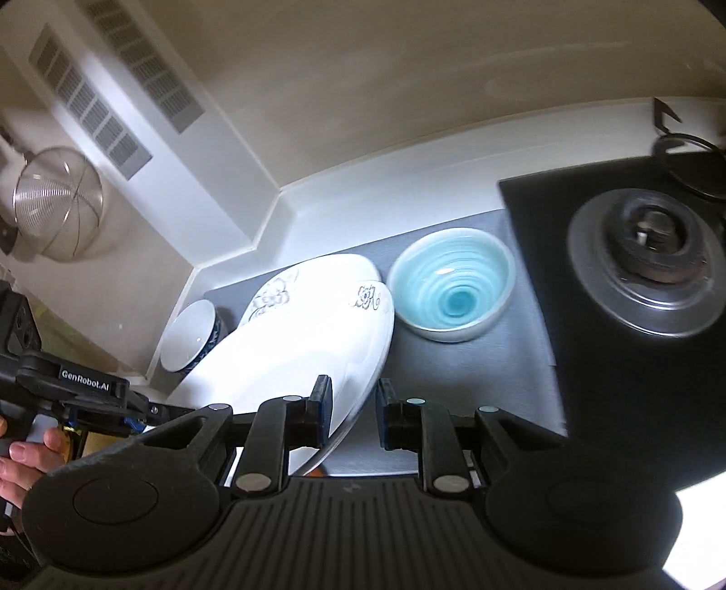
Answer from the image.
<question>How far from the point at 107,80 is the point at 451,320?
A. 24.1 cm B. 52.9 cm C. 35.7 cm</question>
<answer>B</answer>
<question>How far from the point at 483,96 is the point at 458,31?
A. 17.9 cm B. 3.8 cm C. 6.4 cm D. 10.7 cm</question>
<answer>D</answer>
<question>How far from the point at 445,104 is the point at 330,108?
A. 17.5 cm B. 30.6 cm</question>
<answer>A</answer>
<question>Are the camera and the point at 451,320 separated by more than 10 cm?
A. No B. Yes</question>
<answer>B</answer>
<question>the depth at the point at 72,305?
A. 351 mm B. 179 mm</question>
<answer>A</answer>
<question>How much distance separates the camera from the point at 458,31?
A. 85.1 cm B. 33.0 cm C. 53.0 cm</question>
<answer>B</answer>
